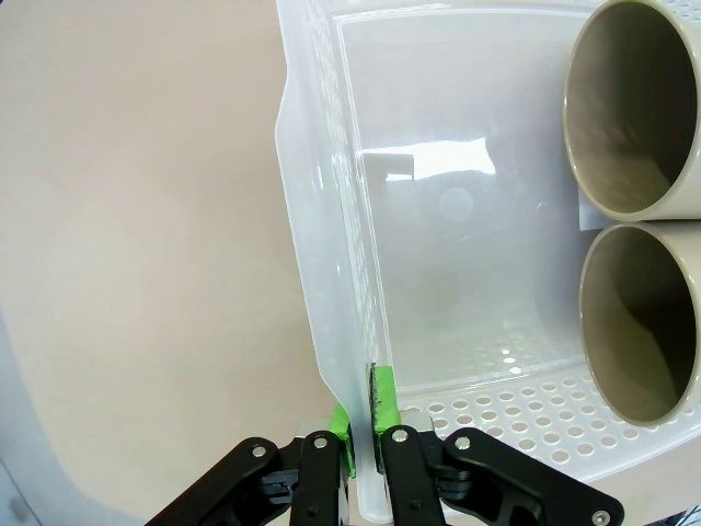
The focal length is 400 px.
Prompt: Point (299, 183) is it farther from camera than point (197, 493)? (yes/no)
Response: yes

Prompt: In this picture, how far from the camera is point (41, 246) (centimetres)? No need to be exact. Just the number.
Response: 27

Prompt: What's the z-distance of point (280, 84) from the camera (centimetres)? No need to be exact. Just the number.
Response: 20

Prompt: Camera distance of point (406, 425) (centimetres)? No need to be exact. Just the number.
Response: 11

